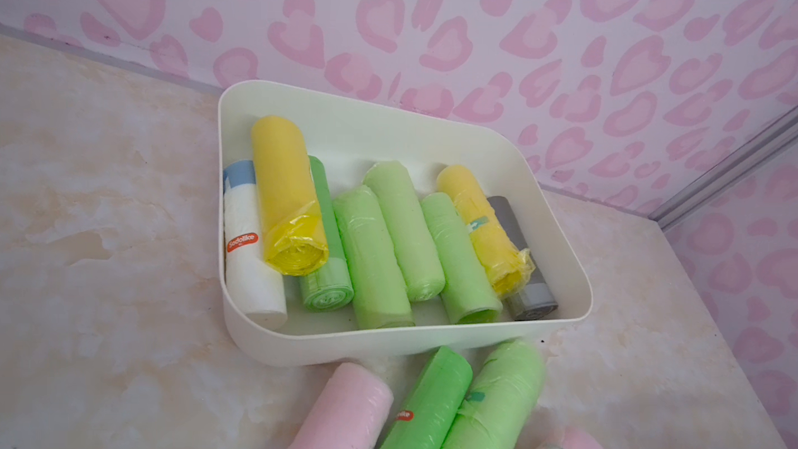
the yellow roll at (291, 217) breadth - 1.8 in
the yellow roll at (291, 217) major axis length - 5.2 in
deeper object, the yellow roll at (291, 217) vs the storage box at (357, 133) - the storage box
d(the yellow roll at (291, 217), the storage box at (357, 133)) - 7.7 in
